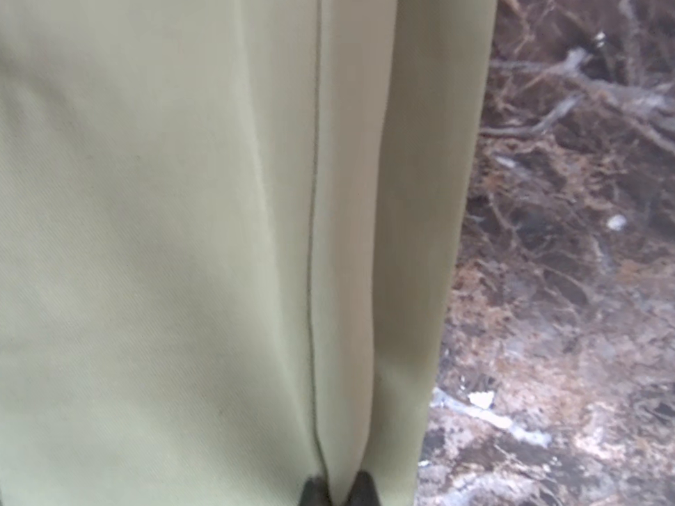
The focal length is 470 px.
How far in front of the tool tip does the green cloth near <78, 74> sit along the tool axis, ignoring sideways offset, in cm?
4.6
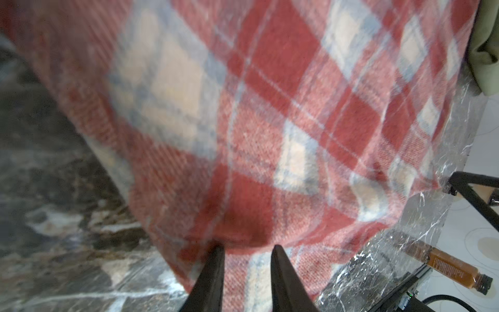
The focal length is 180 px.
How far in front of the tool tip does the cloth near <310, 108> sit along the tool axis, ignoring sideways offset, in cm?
4.2
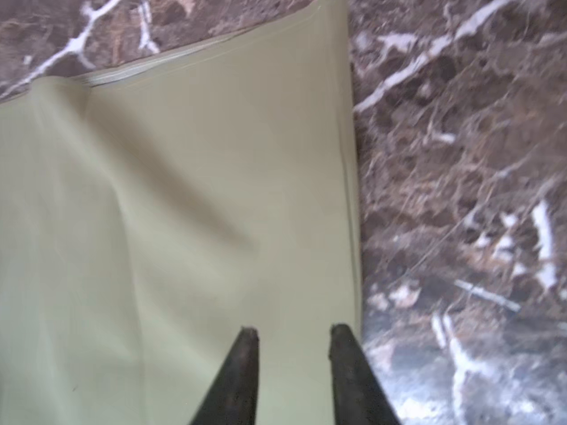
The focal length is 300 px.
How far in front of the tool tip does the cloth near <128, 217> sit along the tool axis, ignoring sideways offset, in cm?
12.5
